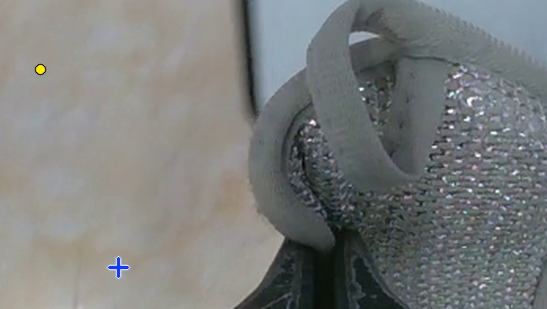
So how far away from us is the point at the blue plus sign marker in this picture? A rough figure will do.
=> About 31 cm
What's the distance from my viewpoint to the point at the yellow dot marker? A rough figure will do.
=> About 32 cm
